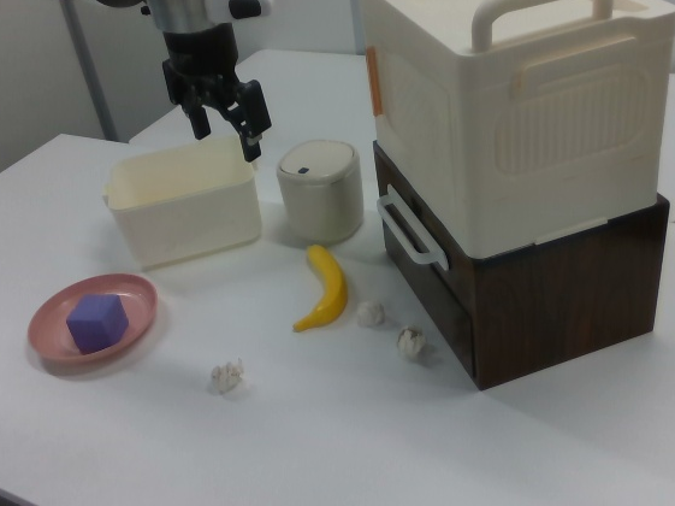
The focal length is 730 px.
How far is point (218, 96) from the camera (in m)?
0.82
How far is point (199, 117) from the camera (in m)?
0.90
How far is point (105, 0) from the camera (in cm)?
65.7
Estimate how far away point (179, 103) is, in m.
0.90
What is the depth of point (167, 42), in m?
0.79
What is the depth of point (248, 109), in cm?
80.1
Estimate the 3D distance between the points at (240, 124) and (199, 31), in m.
0.11
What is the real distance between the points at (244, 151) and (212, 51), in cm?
12.7
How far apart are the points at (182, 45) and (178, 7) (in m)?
0.04
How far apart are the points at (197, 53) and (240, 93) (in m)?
0.06
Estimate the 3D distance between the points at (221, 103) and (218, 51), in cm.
6.3
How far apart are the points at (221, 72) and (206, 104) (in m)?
0.07
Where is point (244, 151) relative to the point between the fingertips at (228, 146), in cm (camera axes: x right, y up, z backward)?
2.7, -1.0, 4.2
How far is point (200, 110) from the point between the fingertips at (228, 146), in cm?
5.7
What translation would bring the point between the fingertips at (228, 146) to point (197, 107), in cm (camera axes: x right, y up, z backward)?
-3.7, 4.7, -0.1
